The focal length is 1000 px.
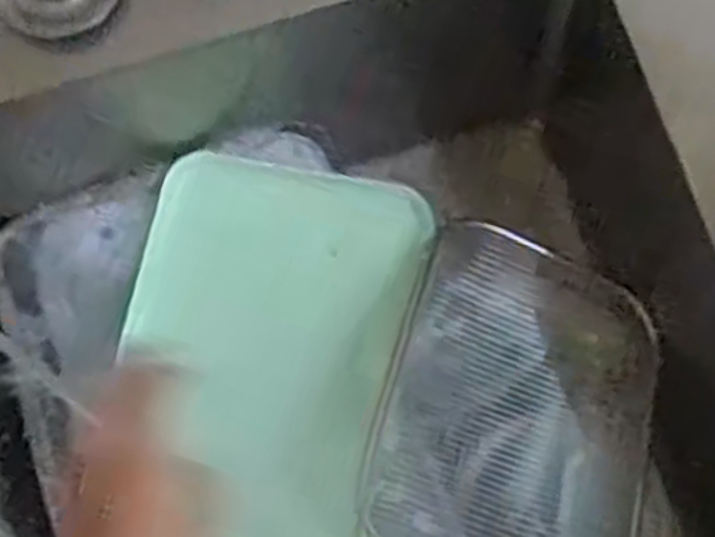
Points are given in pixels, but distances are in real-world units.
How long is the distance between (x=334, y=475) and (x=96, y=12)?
0.370 m

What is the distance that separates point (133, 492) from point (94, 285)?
0.342m

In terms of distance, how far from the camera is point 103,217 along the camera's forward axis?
0.843 metres

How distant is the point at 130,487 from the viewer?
21.23 inches

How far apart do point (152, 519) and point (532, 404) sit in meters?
0.369

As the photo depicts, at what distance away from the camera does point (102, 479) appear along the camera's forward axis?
538 millimetres

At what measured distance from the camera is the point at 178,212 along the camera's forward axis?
82.0 cm

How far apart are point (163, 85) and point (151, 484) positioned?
373 millimetres

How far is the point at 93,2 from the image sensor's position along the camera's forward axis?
67.7cm

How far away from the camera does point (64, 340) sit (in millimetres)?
845

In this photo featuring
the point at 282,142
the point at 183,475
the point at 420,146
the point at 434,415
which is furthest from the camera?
the point at 420,146

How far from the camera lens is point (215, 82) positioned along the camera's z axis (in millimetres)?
836

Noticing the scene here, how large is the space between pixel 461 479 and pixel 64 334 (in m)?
0.349

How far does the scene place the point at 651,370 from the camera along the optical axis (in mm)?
805

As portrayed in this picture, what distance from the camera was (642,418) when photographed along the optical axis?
79.3cm

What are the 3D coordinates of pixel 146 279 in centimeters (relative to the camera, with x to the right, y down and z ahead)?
(-16.7, 0.9, 81.7)

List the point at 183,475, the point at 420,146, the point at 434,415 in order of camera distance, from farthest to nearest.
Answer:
the point at 420,146, the point at 434,415, the point at 183,475

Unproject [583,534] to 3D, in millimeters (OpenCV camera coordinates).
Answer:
(174, 205, 753)

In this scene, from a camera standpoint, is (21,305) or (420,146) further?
(420,146)

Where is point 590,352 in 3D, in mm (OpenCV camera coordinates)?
(200, 72, 842)

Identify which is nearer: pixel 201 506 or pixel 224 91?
pixel 201 506

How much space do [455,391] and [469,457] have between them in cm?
5.3

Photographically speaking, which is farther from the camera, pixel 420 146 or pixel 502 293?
pixel 420 146
